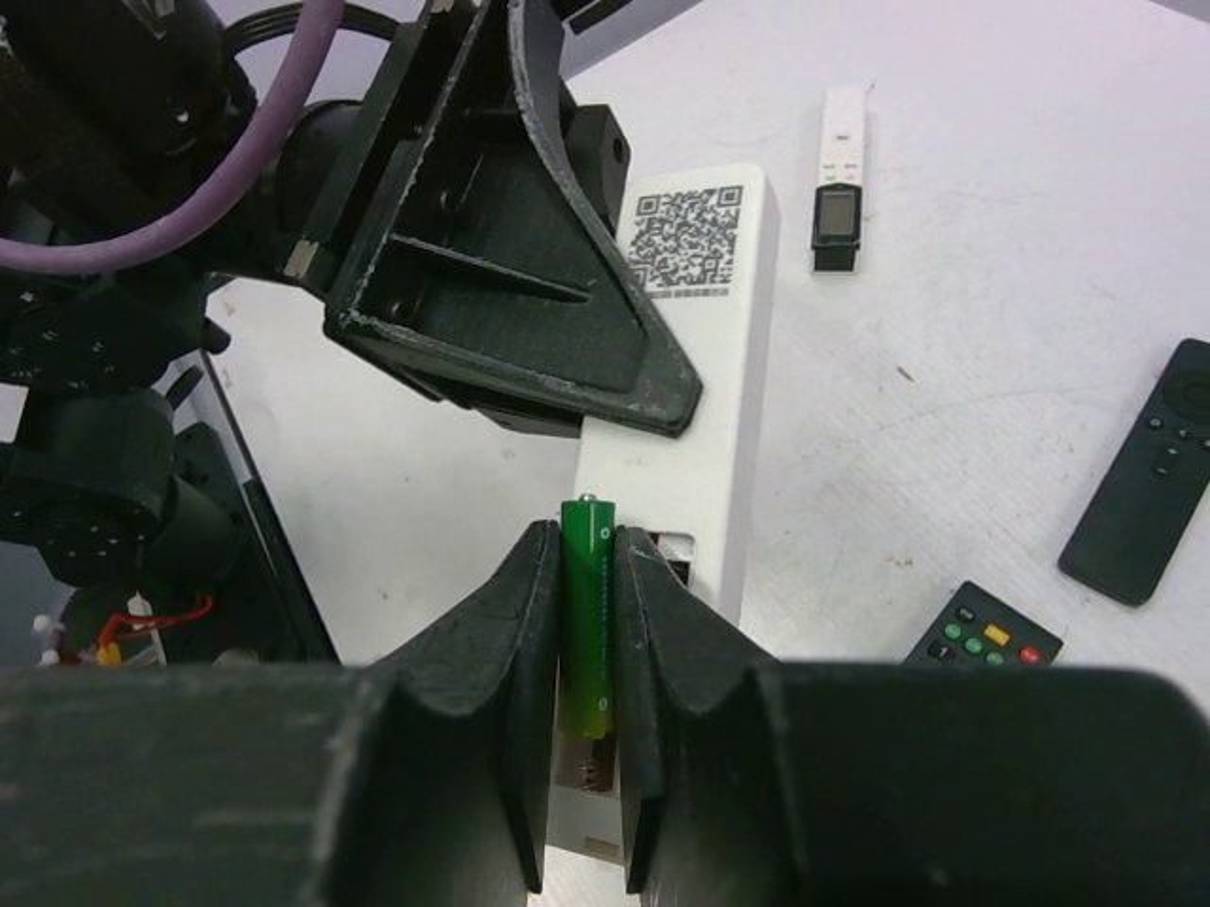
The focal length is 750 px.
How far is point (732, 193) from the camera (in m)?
0.166
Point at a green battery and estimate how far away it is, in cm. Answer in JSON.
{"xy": [587, 652], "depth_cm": 13.4}
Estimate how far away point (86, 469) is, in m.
0.323
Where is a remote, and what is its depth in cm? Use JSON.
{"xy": [1123, 543], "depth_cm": 33.8}
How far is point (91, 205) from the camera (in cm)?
21.5
